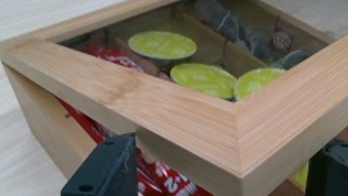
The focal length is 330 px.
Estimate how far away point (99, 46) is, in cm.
24.5
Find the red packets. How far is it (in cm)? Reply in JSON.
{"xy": [178, 188], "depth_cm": 16.5}
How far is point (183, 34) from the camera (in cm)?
27.2
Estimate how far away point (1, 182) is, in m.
0.25
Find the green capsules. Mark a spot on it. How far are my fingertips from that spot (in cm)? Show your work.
Where the fingertips would meet: at (226, 161), depth ≈ 11.2 cm
Green capsules: at (160, 44), depth ≈ 25.2 cm
Forward = object depth - fingertip depth = 25.2 - 11.2 = 14.0 cm
Right of the fingertips ≈ -3.7 cm
Down from the fingertips ≈ -8.1 cm
Distance = √(forward² + right² + down²) = √(14.0² + (-3.7)² + (-8.1)²) = 16.6 cm
